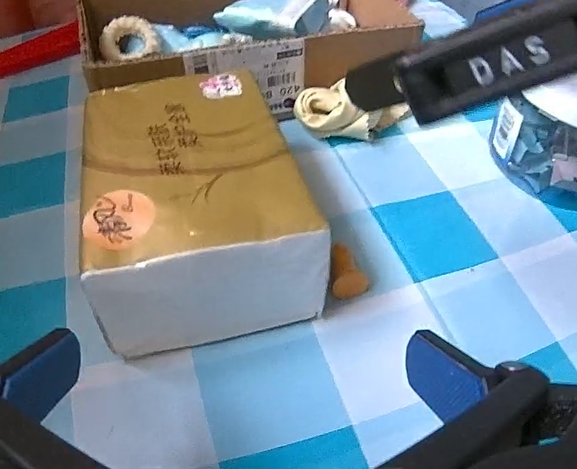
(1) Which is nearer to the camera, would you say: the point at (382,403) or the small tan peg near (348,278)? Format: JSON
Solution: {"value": "point at (382,403)"}
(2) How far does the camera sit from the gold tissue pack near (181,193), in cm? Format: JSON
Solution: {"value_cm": 19.4}
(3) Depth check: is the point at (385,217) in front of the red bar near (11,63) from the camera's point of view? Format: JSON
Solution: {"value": true}
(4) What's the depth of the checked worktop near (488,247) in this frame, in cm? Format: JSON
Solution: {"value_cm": 25.9}
